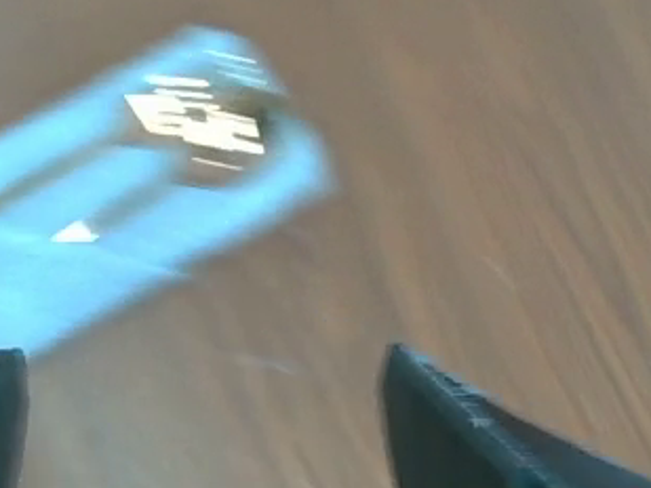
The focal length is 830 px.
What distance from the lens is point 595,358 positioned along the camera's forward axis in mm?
466

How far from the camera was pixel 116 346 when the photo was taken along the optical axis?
35.2cm

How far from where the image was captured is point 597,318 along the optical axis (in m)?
0.474

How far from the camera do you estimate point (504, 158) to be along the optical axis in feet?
1.559

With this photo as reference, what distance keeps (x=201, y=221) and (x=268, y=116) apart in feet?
0.255

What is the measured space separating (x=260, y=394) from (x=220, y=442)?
0.096 feet

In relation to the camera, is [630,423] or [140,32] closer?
[140,32]

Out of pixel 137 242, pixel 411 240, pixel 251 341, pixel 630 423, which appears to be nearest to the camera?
pixel 137 242

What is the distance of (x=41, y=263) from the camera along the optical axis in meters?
0.328

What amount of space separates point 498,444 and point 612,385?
393 mm

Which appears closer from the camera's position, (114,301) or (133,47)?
(114,301)

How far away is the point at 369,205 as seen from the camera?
429 mm

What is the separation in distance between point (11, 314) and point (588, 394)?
0.303 m

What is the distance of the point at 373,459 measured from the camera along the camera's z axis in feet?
1.287

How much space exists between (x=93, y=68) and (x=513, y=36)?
0.822 ft

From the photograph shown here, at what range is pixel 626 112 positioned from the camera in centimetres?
52.6

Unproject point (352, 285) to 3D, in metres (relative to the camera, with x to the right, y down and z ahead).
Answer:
(0.012, 0.020, 0.412)

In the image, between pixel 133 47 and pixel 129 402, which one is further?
pixel 133 47

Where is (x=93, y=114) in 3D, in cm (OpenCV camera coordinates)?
(-10.6, -5.9, 37.0)

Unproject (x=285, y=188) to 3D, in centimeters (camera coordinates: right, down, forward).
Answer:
(-2.0, -2.7, 40.7)

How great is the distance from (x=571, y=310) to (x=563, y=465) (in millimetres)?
388

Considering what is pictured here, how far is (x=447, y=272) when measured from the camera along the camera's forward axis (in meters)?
0.439

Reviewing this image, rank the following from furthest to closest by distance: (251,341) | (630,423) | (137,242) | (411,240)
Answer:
(630,423)
(411,240)
(251,341)
(137,242)
